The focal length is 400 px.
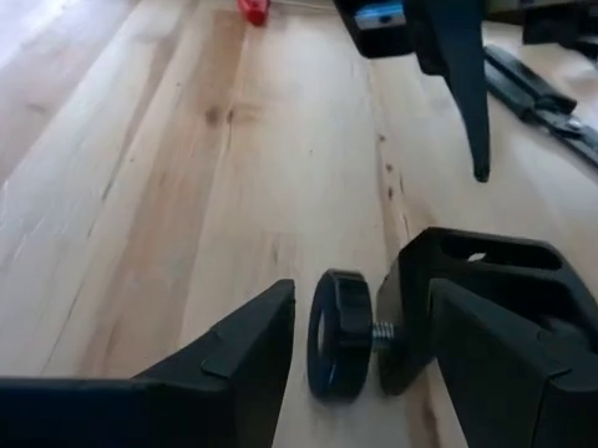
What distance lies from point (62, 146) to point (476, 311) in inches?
8.01

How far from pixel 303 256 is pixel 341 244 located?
0.74 inches

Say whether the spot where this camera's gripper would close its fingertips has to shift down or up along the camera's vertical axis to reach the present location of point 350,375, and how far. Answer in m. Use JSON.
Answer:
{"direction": "down", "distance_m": 0.023}

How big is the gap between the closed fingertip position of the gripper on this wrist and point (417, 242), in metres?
0.040

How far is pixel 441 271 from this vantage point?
5.03 inches

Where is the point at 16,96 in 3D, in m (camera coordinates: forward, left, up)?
(0.230, 0.152, 0.069)

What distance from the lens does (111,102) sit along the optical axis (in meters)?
0.234

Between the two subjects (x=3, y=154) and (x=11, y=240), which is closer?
(x=11, y=240)

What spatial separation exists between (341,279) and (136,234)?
0.094m

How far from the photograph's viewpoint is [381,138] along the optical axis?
0.773 ft

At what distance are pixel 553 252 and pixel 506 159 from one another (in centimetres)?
10.4

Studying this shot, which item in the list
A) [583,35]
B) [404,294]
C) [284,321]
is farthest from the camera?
[583,35]

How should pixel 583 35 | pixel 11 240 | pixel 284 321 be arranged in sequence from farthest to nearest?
1. pixel 583 35
2. pixel 11 240
3. pixel 284 321

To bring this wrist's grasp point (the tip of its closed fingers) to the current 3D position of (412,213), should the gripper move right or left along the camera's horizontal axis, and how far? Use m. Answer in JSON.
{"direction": "right", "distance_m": 0.037}

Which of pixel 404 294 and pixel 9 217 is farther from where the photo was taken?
pixel 9 217

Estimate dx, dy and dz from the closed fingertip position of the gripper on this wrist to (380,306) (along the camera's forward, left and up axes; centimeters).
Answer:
(3.7, -1.1, -1.0)

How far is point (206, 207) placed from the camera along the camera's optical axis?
18.5cm

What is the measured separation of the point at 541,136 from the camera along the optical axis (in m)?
0.256

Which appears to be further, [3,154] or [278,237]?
[3,154]

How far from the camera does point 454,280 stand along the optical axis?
12.7 cm

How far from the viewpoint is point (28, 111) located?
0.221 m

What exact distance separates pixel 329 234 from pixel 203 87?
5.38 inches

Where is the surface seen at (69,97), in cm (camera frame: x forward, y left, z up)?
(23.4, 12.7, 7.0)

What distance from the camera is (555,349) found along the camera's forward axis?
0.209 feet

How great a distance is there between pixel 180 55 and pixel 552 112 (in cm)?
25.7

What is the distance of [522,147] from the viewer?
0.801 ft

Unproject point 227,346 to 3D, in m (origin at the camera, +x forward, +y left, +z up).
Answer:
(0.068, 0.012, -0.020)
